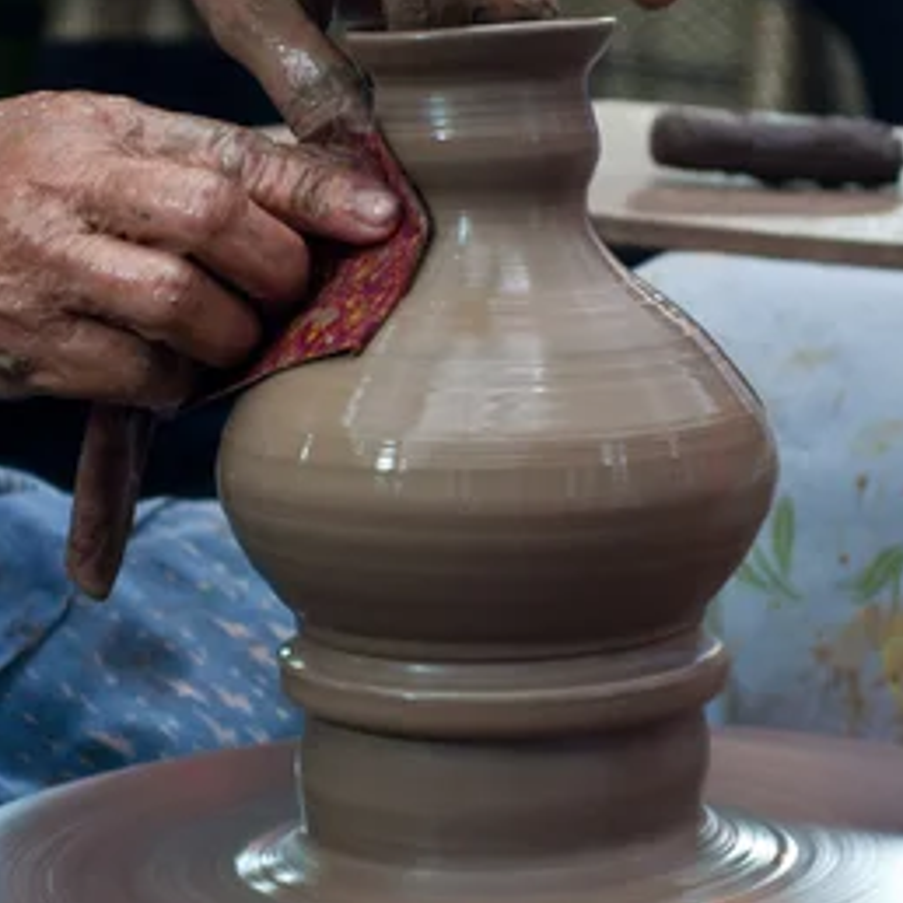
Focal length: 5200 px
(1) Is the clay vase at (502, 498)'s width under 0.3 metres?
Solution: yes
(2) How far is the clay vase at (502, 498) from me, looking through this camera (meters)? Number only.
Solution: 1.48
(3) Measure longest side of the clay vase at (502, 498). (in meters) Number only.
Solution: 0.24
